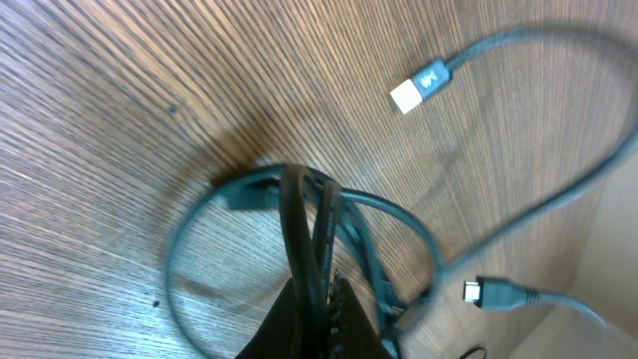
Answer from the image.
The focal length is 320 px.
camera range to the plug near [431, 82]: 17.8 centimeters.
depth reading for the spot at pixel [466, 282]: 37.8 centimeters.
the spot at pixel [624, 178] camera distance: 49.6 centimeters.
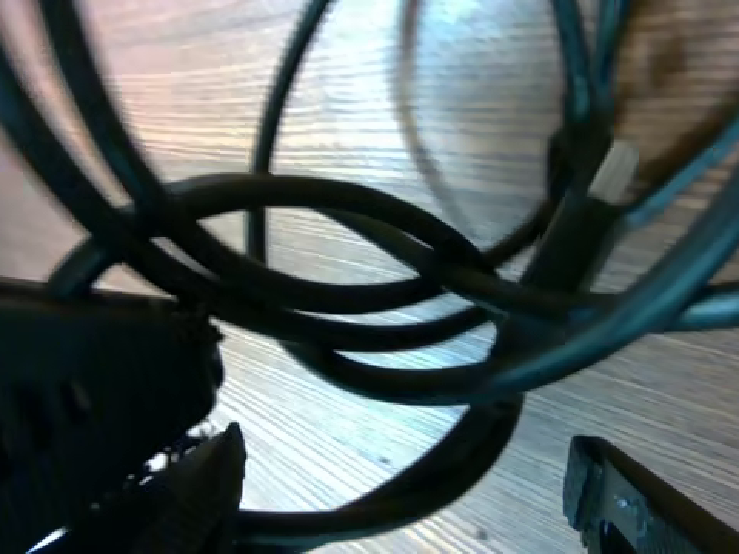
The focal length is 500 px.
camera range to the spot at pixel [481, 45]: 12.7 centimeters.
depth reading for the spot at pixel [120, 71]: 26.9 centimeters.
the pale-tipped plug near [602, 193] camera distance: 10.3 centimeters.
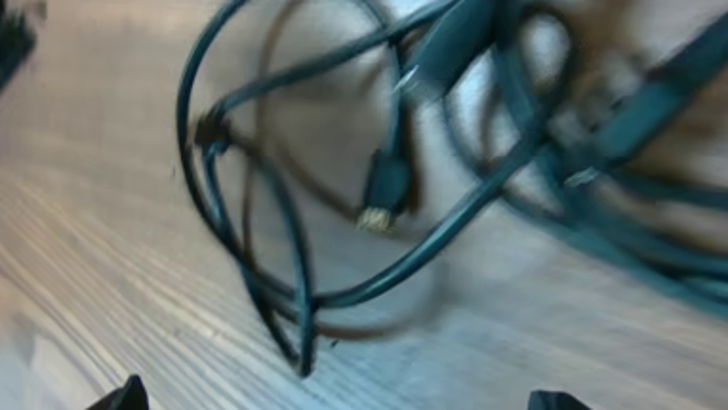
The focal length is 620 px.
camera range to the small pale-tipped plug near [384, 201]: 22.1 centimeters.
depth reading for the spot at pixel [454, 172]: 20.8 centimeters.
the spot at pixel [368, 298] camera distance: 23.2 centimeters.
